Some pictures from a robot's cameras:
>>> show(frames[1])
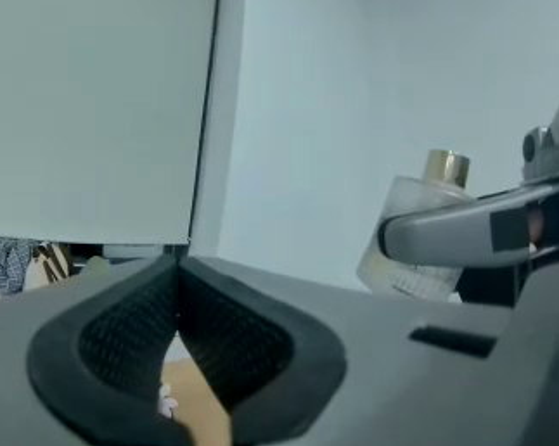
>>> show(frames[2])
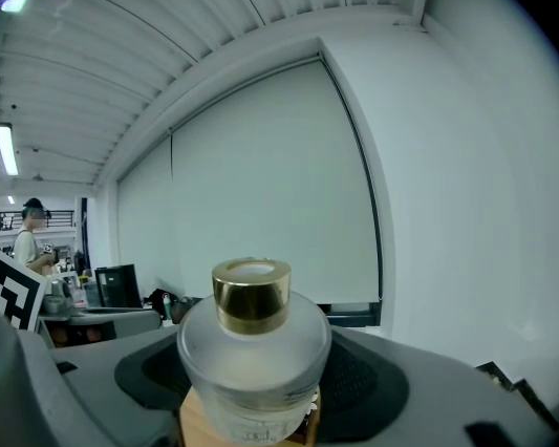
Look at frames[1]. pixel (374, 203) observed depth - 1.76 m
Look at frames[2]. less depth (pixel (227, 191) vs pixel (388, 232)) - pixel (388, 232)
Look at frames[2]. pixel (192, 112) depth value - 1.46 m
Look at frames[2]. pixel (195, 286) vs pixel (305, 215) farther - pixel (195, 286)
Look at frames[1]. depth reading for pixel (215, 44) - 1.00 m
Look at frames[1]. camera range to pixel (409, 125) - 1.56 m
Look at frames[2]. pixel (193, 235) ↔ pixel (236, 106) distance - 1.30 m
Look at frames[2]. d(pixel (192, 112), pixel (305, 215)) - 1.71 m
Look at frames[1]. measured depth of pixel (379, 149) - 1.70 m
